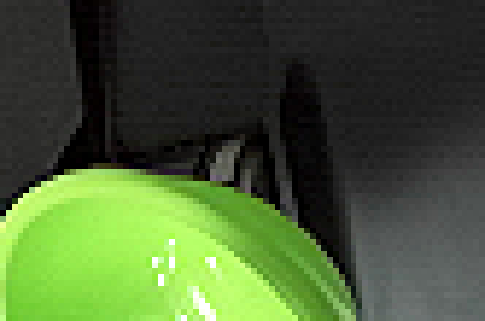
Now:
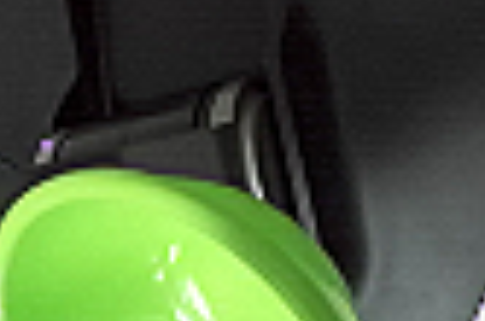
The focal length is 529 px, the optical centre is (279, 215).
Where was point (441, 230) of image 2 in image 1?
[433, 288]
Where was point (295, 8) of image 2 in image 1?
[294, 68]
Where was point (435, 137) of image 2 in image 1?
[429, 197]
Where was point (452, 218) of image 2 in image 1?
[444, 277]
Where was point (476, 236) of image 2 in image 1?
[467, 295]
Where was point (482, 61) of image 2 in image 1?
[475, 126]
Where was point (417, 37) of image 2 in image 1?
[413, 101]
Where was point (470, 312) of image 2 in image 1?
out of view
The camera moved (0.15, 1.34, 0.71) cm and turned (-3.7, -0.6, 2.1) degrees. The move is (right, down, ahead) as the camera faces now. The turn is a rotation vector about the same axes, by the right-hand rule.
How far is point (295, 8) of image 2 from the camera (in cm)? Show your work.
Match in image 1: (294, 68)
Lens distortion: small
With the camera's turn undone = (294, 68) rotated by (3.7, 0.6, -2.1) degrees = (294, 30)
Shift in y = 30 - 8 = 22 px
Pixels from centre = 30 - 215 = -185 px
Depth = (focal length · move down - pixels from centre · move ahead) / shift = (529 · 1.34 - (-185) · 0.71) / 22 = (708.86 - (-131.35)) / 22 = 840.21 / 22 = 38.2 cm
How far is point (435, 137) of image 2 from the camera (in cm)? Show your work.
Match in image 1: (429, 197)
Lens distortion: small
With the camera's turn undone = (429, 197) rotated by (3.7, 0.6, -2.1) degrees = (434, 157)
Shift in y = 157 - 137 = 20 px
Pixels from centre = 157 - 215 = -58 px
Depth = (focal length · move down - pixels from centre · move ahead) / shift = (529 · 1.34 - (-58) · 0.71) / 20 = (708.86 - (-41.18)) / 20 = 750.04 / 20 = 37.5 cm
